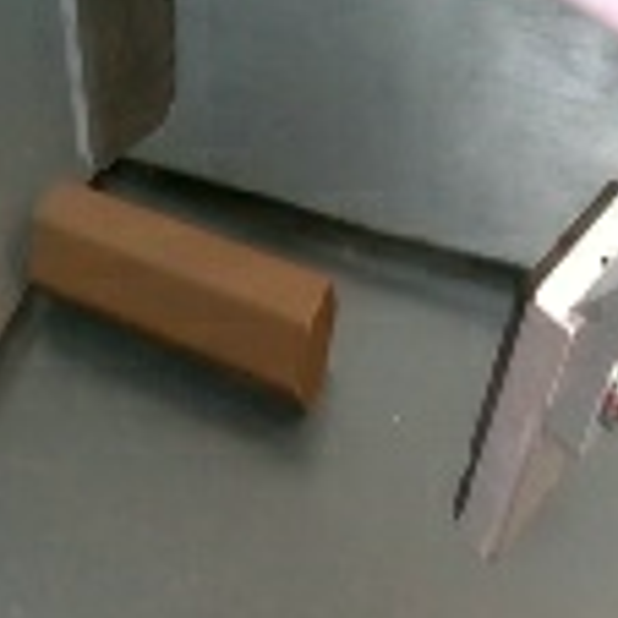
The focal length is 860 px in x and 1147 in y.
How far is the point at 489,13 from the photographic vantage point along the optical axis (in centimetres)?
30.8

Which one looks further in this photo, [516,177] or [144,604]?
[516,177]

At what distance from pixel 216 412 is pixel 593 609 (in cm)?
12.1

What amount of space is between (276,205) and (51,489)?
0.383 ft

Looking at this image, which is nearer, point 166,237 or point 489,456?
point 489,456

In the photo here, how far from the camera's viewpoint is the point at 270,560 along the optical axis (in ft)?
0.806

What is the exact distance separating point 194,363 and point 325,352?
0.044 m

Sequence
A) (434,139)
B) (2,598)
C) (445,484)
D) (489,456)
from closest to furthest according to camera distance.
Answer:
(489,456), (2,598), (445,484), (434,139)

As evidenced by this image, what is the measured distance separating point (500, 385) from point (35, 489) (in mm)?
179

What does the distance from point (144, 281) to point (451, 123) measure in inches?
4.50

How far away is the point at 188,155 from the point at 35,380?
0.089 meters

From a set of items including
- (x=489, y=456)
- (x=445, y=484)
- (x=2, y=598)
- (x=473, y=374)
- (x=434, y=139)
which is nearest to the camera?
(x=489, y=456)

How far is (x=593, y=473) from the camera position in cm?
26.8

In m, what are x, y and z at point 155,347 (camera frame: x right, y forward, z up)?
(-0.052, 0.292, -0.010)

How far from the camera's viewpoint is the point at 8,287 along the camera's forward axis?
0.288 metres

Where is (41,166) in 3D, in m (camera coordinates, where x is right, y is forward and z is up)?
(-0.097, 0.310, 0.038)

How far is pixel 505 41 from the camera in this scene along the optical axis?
30.6cm

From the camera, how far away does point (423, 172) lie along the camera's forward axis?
310 millimetres

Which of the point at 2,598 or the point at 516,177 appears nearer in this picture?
the point at 2,598

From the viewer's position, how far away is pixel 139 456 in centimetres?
26.5

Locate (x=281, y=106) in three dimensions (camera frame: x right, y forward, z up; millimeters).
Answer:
(-10, 321, 54)

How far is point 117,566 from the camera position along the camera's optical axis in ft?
0.797

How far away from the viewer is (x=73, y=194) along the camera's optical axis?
290 mm
